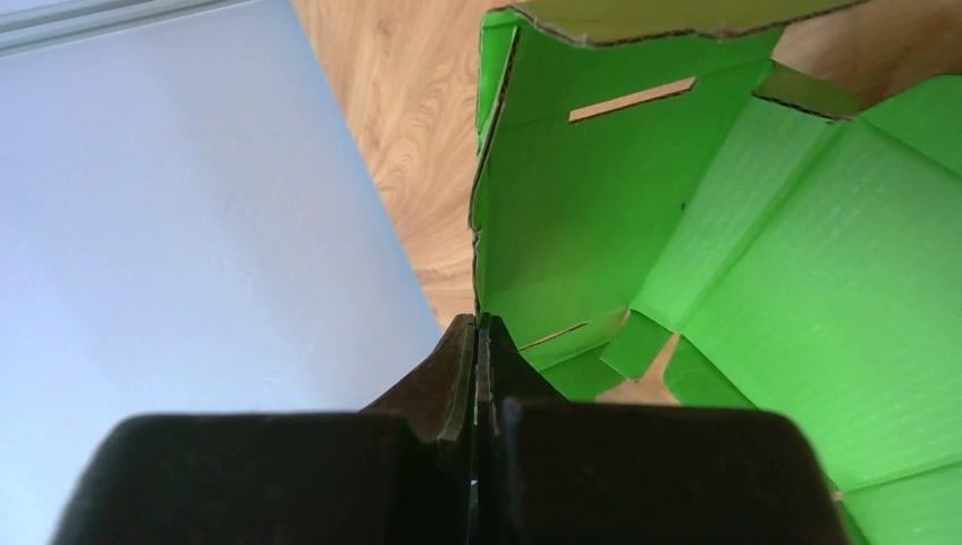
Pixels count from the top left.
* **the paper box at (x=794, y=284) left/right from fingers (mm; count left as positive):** -110
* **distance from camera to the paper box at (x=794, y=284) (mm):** 157
